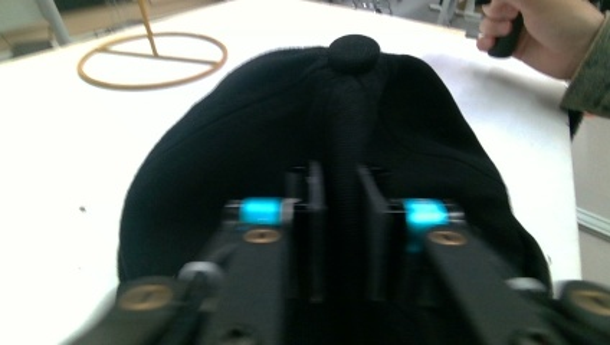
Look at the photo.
camera-to-cap at (346,108) distance (inches) = 4.8
additional distance pixel (236,20) beyond pixel (486,111) (inches) = 7.0
pixel (502,107) z-depth (inches) = 11.9
pixel (72,20) observed depth (inches) = 83.3
pixel (498,91) depth (from camera) (inches) = 12.8
